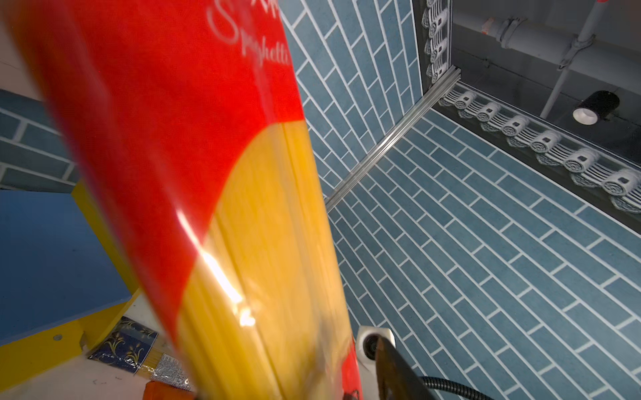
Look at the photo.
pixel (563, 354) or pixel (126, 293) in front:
Pixel (126, 293).
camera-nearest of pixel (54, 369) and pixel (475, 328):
Pixel (54, 369).
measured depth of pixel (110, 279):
33.0 centimeters.
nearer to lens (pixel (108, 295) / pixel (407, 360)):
Pixel (108, 295).
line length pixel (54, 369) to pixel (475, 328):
82.3 centimeters.
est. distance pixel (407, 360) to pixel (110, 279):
69.4 centimeters.
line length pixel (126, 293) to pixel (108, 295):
2.2 centimeters.
